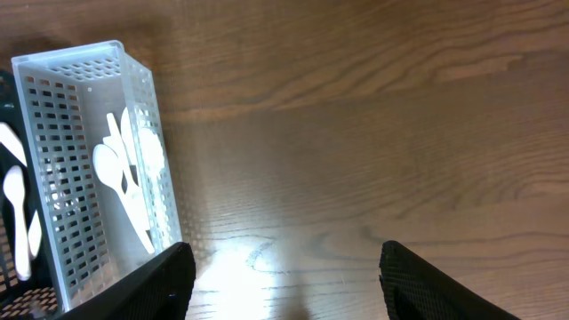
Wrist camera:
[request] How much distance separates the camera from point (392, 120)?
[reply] Point (392, 120) appears at a camera distance of 39.4 centimeters.
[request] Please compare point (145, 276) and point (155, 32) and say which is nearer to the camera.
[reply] Checking point (145, 276) against point (155, 32), the one with less depth is point (145, 276).
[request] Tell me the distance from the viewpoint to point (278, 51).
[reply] Point (278, 51) sits 39.1 centimeters from the camera.
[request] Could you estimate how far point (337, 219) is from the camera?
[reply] Relative to the camera, point (337, 219) sits at a depth of 40.5 centimeters.
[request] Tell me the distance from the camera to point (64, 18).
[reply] The distance from the camera to point (64, 18) comes out to 39.2 centimeters.
